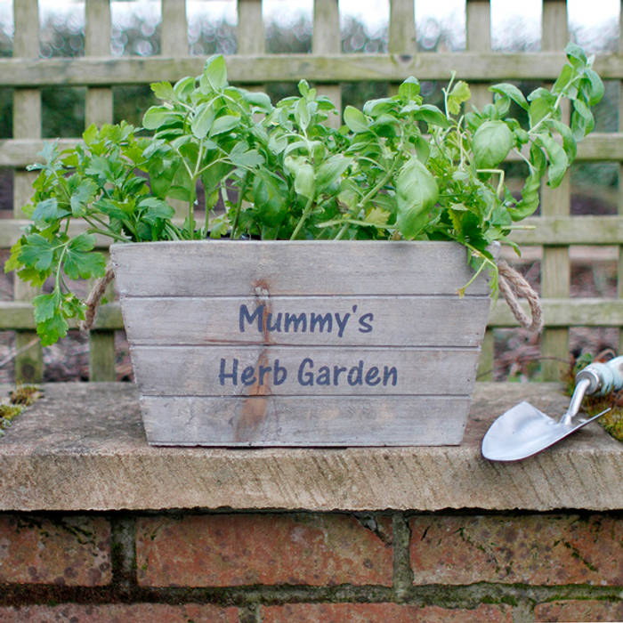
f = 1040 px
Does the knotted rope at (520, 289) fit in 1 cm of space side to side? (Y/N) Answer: N.
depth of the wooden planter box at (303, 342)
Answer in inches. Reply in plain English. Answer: The camera sees the wooden planter box at (303, 342) at a depth of 32.8 in.
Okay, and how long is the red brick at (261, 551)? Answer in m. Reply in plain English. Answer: End to end, the red brick at (261, 551) spans about 0.224 m.
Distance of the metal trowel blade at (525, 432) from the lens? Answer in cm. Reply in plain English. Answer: In camera coordinates, the metal trowel blade at (525, 432) has a depth of 89.3 cm.
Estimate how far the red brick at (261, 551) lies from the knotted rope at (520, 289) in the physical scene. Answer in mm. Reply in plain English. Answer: Going straight from the knotted rope at (520, 289) to the red brick at (261, 551) covers 320 mm.
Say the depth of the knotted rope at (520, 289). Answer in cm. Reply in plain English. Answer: Seen from the camera, the knotted rope at (520, 289) lies at a depth of 86.7 cm.
